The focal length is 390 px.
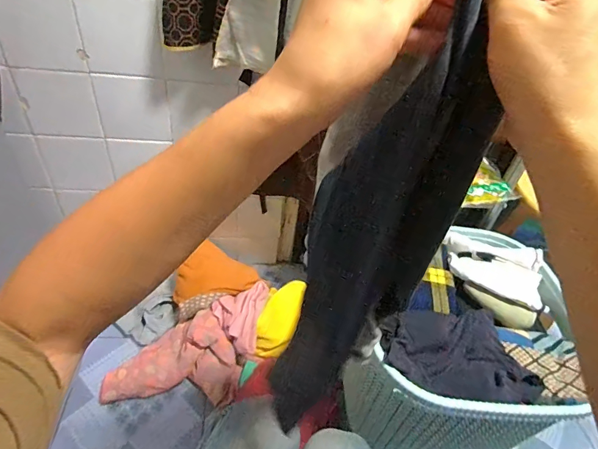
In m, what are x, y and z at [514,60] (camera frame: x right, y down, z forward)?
(0.108, -0.082, 0.199)

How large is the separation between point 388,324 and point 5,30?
0.867 m

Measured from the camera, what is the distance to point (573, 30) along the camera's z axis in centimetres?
18.7

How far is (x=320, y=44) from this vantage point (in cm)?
18.8

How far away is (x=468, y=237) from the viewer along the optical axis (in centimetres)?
88.5

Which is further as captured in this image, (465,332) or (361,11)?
(465,332)

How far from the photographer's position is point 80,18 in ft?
2.364

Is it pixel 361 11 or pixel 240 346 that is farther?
pixel 240 346

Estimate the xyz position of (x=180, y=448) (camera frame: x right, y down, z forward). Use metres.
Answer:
(-0.243, 0.459, 0.809)

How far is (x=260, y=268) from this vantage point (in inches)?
46.12

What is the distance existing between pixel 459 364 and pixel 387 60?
0.622 m

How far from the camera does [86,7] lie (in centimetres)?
71.3

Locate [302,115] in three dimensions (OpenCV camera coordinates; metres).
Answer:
(0.002, -0.055, 0.201)

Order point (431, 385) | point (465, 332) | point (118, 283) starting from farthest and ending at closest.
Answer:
1. point (465, 332)
2. point (431, 385)
3. point (118, 283)

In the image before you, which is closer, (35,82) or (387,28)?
(387,28)

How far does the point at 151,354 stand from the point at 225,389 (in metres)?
0.204

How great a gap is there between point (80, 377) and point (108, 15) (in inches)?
30.20

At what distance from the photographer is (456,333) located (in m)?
0.717

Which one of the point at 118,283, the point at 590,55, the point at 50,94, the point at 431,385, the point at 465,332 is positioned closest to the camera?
the point at 590,55

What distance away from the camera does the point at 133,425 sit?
0.841m

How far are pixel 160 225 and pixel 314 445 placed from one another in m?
0.466

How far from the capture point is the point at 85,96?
0.823 m

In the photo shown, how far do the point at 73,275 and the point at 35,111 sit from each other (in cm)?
77.7
